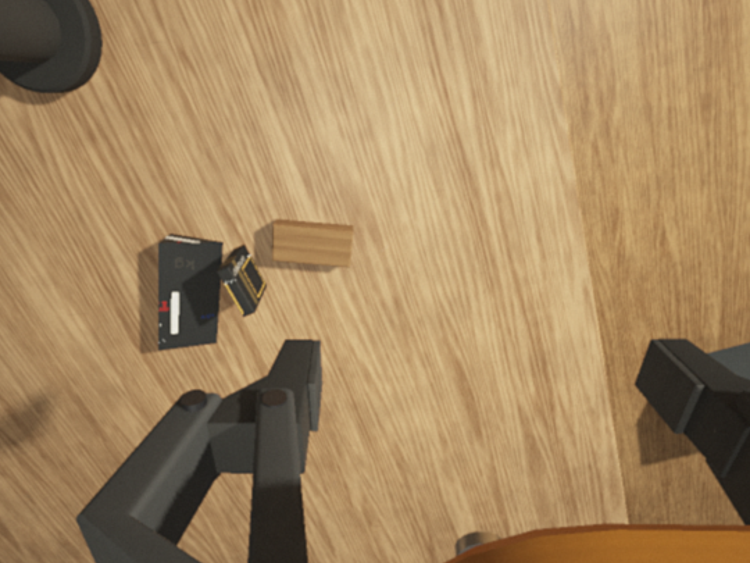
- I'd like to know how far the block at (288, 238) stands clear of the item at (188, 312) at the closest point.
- 49 mm
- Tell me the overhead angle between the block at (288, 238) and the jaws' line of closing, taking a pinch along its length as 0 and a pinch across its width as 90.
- 5°
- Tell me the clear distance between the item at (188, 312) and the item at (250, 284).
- 10 mm
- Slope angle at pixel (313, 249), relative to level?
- 0°
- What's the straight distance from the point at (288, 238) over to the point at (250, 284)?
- 52 mm
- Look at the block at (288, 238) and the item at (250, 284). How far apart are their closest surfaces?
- 22 mm
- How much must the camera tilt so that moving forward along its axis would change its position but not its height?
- 67°
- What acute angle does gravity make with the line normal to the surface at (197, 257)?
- 31°
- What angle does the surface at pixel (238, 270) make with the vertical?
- 1°
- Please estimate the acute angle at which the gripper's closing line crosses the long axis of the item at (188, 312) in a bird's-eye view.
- 80°
